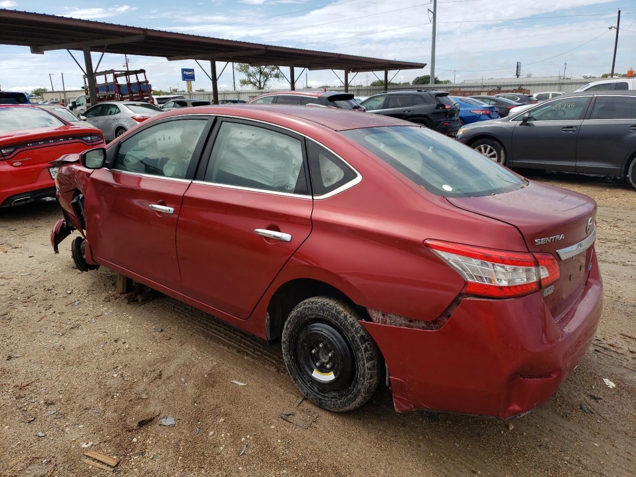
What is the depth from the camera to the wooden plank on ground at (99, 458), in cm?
221.7
